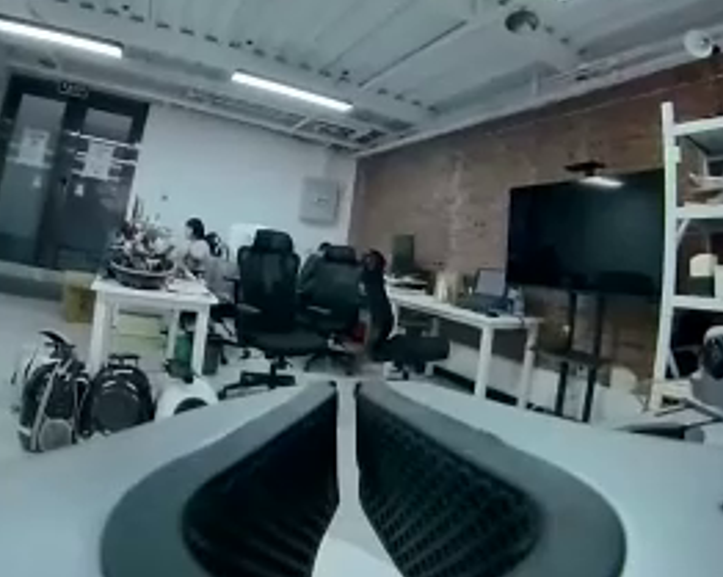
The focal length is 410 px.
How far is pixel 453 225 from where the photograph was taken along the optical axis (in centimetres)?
409.9

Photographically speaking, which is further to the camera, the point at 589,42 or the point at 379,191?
the point at 379,191

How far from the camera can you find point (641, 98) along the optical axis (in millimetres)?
2434

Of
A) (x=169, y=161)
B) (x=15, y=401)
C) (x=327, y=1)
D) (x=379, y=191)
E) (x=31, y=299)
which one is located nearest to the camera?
(x=15, y=401)

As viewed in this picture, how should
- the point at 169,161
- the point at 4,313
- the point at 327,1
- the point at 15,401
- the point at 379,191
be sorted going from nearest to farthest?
1. the point at 15,401
2. the point at 327,1
3. the point at 4,313
4. the point at 169,161
5. the point at 379,191

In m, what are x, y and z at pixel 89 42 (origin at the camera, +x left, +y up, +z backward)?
(2.177, 1.837, -2.526)

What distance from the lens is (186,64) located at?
12.442ft

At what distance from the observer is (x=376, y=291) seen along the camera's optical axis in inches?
127.75

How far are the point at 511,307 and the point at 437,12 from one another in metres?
2.273

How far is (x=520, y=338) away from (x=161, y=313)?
3267mm

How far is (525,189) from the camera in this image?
2.833 metres

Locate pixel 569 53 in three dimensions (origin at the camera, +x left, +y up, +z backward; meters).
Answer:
(-1.667, 1.745, -2.718)

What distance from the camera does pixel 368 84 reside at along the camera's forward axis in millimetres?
3960

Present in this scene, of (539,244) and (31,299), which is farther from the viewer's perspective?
(31,299)

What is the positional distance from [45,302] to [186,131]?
253.7 cm

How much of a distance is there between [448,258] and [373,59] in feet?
6.815

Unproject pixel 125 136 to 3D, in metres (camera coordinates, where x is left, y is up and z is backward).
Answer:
(2.902, 1.743, -4.409)

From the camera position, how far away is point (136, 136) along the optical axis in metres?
4.462

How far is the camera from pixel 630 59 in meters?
2.445

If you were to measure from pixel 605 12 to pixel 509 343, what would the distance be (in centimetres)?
261.3

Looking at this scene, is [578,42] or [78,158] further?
[78,158]

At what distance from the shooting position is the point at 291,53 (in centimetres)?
352.4

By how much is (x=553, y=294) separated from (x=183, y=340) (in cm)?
280.8
